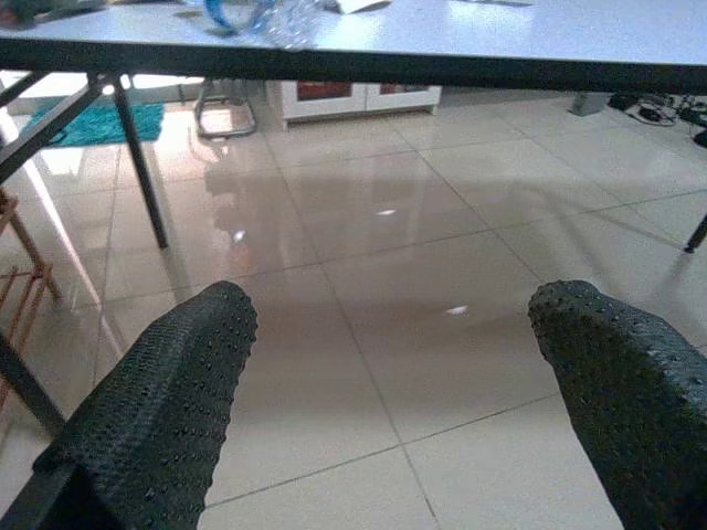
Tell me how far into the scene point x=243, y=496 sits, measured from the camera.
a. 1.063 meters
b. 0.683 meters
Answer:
b
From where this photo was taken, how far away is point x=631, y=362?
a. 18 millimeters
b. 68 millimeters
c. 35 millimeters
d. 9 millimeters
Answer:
b
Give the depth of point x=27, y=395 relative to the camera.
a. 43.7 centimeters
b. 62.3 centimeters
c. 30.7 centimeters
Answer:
b
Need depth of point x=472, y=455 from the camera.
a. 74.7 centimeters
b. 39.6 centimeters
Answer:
a
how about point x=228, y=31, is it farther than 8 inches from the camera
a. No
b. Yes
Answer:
b
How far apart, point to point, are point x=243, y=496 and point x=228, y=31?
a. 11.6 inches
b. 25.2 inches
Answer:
b
